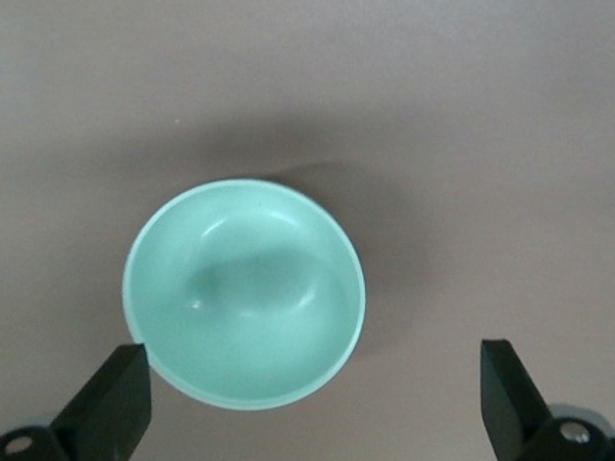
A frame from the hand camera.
The distance from the gripper fingertips to the green bowl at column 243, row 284 is what?
[a] 19.9 centimeters
[b] 8.8 centimeters
[c] 29.9 centimeters
[d] 13.2 centimeters
-> [a]
